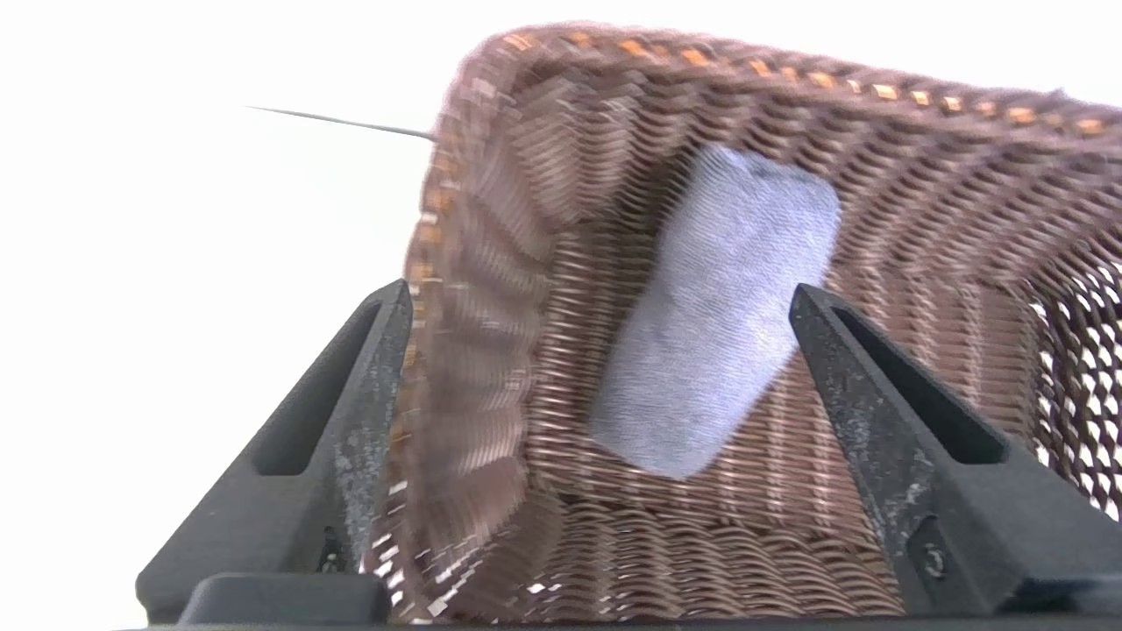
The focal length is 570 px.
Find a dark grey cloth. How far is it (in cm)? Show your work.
Position in the image: (703, 349)
Opposite edges: (649, 470), (783, 165)
Size in the image = sqrt((783 - 649)^2 + (470 - 165)^2) = 333 px
Physical size: about 12.1 cm
Depth = focal length * physical size / size in the image = 570 * 12.1 / 333 = 20.7 cm
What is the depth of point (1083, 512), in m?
0.066
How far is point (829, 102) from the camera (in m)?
0.180
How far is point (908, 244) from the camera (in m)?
0.251
